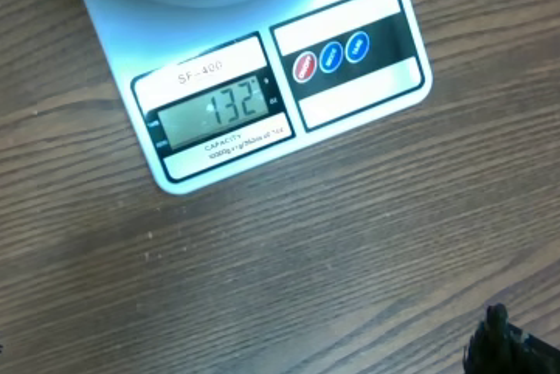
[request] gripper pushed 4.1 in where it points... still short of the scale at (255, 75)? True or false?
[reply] True
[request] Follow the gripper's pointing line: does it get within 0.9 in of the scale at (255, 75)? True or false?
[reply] True
